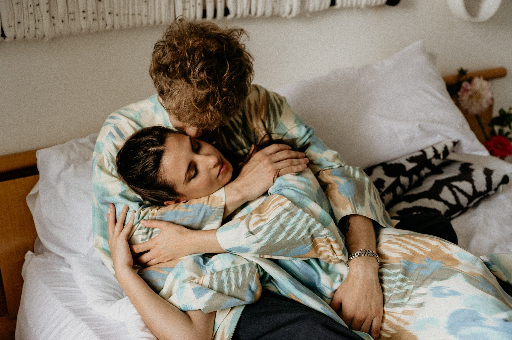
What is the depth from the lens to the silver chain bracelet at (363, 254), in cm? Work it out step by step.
Edges: (346, 262), (379, 262)
True size parallel to the image plane ≈ 7.0 cm
Size in pixels = 379 − 346 = 33 px
Focal length ≈ 650 px
Depth = focal length × true size / size in pixels = 650 × 7.0 / 33 = 137.9 cm
